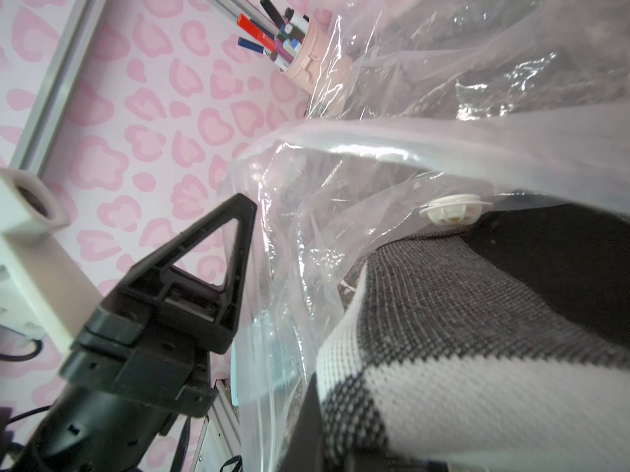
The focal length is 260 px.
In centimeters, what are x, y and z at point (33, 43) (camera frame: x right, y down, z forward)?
(-42.8, -27.3, 42.9)

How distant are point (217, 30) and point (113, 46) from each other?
0.190m

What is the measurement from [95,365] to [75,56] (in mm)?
525

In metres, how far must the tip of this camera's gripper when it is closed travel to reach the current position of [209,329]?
0.082

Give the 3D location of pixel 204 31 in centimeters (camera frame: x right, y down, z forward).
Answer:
(-22.1, -38.7, 55.0)

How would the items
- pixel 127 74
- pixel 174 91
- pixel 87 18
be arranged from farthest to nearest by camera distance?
pixel 174 91
pixel 127 74
pixel 87 18

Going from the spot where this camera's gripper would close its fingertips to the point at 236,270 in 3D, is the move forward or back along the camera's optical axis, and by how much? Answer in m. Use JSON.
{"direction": "forward", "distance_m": 0.064}

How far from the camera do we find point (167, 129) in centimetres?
53.5

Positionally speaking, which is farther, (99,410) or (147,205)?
(147,205)

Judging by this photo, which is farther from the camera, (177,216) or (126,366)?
(177,216)

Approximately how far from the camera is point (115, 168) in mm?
500

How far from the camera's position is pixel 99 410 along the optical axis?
13.3 cm

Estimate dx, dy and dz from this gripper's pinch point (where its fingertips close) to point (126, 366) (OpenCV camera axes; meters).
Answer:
(-0.088, 0.002, 0.025)

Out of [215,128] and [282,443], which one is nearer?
[282,443]

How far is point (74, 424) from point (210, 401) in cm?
6.4

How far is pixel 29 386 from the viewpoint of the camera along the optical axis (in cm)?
48.9

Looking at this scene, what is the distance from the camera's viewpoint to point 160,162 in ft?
1.753

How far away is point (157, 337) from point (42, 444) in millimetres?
76

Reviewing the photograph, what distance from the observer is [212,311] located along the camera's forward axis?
0.500ft

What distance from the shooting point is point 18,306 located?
12.6 cm

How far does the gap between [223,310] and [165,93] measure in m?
0.533

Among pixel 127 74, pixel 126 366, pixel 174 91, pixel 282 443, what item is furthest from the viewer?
pixel 174 91

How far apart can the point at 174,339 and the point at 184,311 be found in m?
0.013

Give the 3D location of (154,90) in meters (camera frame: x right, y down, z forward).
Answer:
(-0.300, -0.256, 0.518)

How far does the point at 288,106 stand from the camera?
2.148ft

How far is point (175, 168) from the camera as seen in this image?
549 mm

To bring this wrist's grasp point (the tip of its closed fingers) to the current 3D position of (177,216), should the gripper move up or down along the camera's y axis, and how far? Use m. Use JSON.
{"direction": "up", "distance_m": 0.089}
